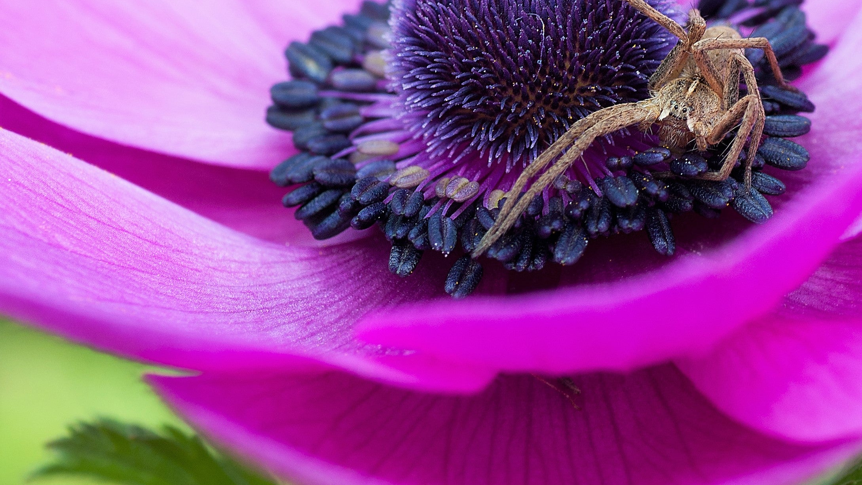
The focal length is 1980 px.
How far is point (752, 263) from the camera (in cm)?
7.6
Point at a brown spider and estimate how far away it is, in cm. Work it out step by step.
Pixel: (669, 106)
Edges: (473, 252), (770, 47)
Apparent span = sqrt((770 - 473)**2 + (252 - 47)**2) = 361 px
Physical span ~ 1.8 cm
Depth = focal length * physical span / apparent span = 1980 * 1.8 / 361 = 9.9 cm
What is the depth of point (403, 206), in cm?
10.2
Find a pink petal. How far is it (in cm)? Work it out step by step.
Pixel: (505, 457)
Edges: (173, 406), (832, 463)
Apparent span = sqrt((832 - 173)**2 + (463 - 406)**2) = 661 px
Physical span ~ 2.8 cm
Depth = focal length * physical span / apparent span = 1980 * 2.8 / 661 = 8.4 cm
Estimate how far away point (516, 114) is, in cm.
10.3
